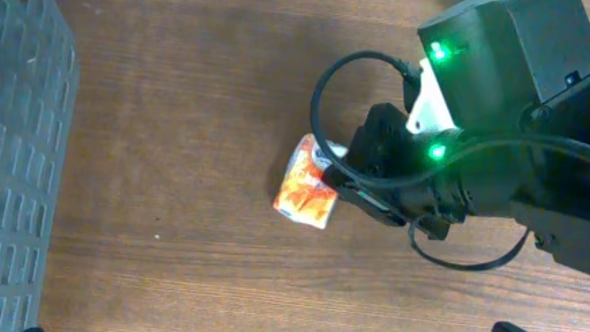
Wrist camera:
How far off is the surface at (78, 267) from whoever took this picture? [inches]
15.1in.
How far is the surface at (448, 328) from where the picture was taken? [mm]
396mm.
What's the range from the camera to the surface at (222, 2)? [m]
0.468m.
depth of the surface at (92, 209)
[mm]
399mm.
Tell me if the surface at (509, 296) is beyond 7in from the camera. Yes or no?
Yes.
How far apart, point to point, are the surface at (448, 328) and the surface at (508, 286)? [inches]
2.8in.
